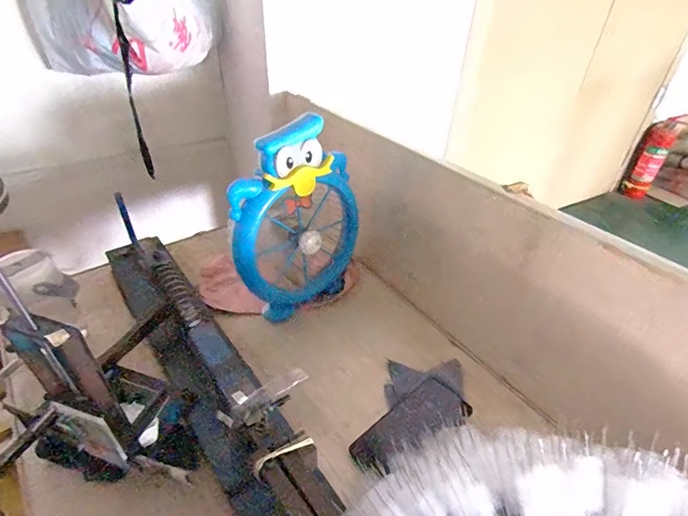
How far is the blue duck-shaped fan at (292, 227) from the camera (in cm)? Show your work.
Edges: (289, 122), (289, 318)
Actual size ≈ 32.0 cm
Size in the image = 318 - 122 = 196 px
Focal length ≈ 430 px
Depth = focal length × actual size / size in the image = 430 × 32.0 / 196 = 70.2 cm
